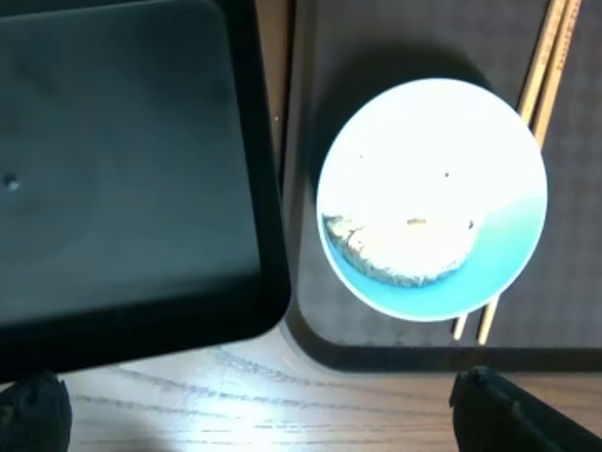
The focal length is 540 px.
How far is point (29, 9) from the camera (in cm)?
27.5
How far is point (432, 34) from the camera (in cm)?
30.8
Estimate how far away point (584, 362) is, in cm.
34.0
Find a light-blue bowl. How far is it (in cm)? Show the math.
Location: (437, 120)
Edge pixels: (431, 80), (431, 321)
Apparent size = 321 - 80 = 241 px
True size ≈ 12.4 cm
Distance = focal length · true size / apparent size = 540 · 12.4 / 241 = 27.8 cm
